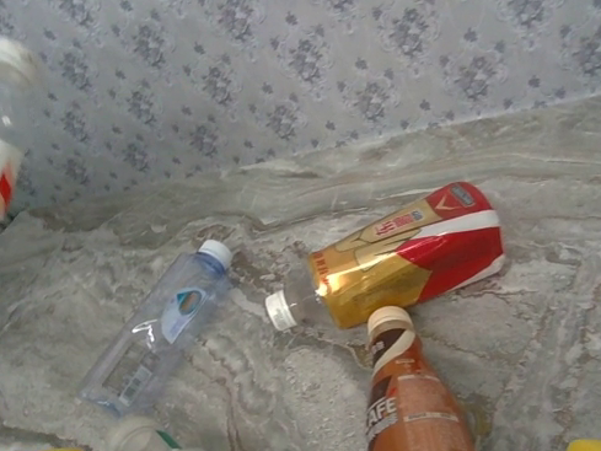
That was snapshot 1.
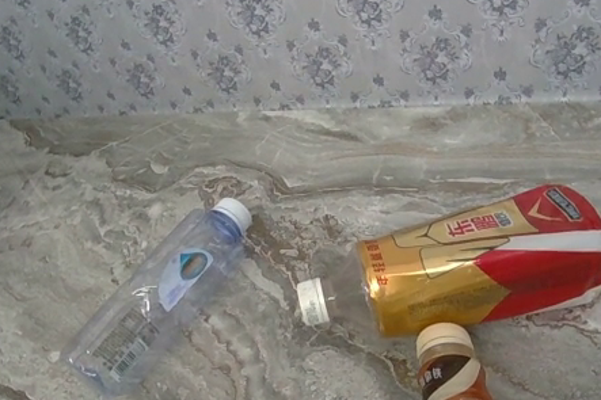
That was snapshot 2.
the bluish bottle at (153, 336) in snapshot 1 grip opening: 2.1 in
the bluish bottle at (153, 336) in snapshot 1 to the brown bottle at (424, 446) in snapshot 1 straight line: 9.7 in
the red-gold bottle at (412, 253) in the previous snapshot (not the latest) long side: 7.1 in
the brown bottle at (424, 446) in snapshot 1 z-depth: 9.6 in
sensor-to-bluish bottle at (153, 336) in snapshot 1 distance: 15.6 in
